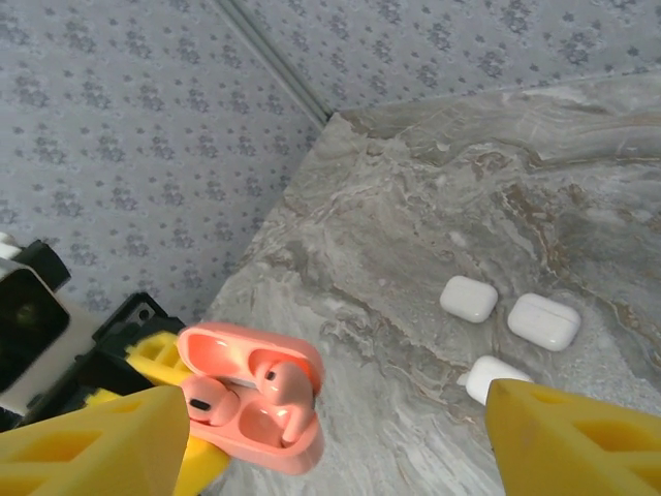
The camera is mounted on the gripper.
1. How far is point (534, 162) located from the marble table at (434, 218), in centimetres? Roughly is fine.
14 centimeters.
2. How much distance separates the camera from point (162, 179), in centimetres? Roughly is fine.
75 centimeters.
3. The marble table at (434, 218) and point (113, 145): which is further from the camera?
Point (113, 145).
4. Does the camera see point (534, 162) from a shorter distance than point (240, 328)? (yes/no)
No.
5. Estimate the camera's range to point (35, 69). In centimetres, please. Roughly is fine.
61 centimeters.
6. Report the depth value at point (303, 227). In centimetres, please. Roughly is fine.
73 centimeters.
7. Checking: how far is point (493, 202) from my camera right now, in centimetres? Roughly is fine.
51 centimeters.
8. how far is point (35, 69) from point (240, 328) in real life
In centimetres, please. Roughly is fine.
68 centimeters.
